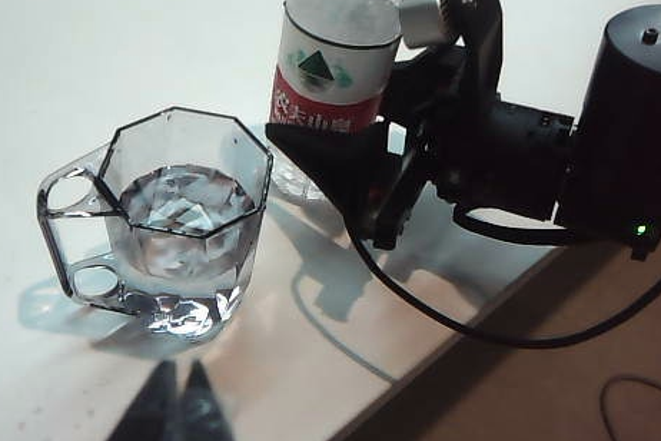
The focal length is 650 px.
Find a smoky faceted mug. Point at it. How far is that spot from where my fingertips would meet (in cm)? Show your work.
Where the fingertips would meet: pixel (180, 386), depth ≈ 9.5 cm
Smoky faceted mug: pixel (132, 228), depth ≈ 27.5 cm
Forward = object depth − fingertip depth = 27.5 − 9.5 = 18.0 cm
Right of the fingertips ≈ -3.8 cm
Down from the fingertips ≈ 0.5 cm
Straight-line distance = √(forward² + right² + down²) = √(18.0² + (-3.8)² + 0.5²) = 18.4 cm
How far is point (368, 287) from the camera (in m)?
0.38
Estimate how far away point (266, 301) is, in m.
0.36
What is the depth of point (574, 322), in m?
1.19
